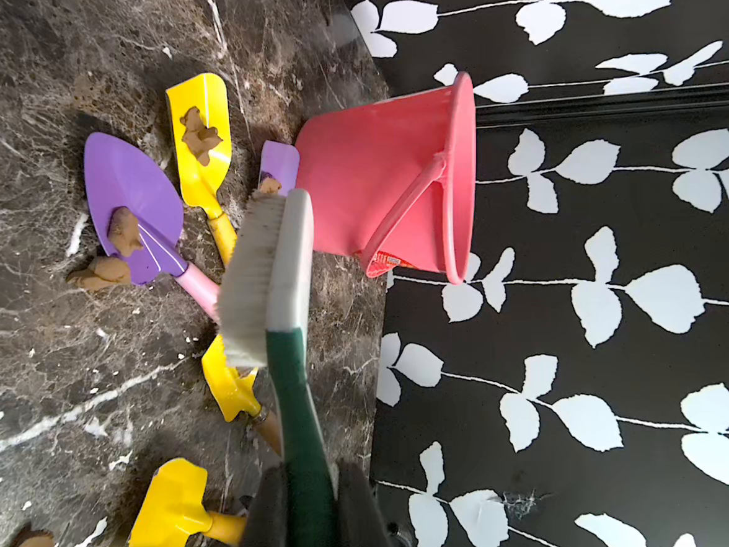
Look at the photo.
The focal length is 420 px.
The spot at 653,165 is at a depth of 32.8 in.
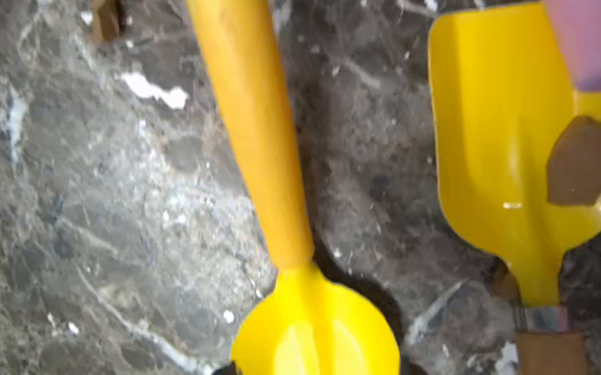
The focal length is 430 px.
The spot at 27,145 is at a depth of 7.7 in.
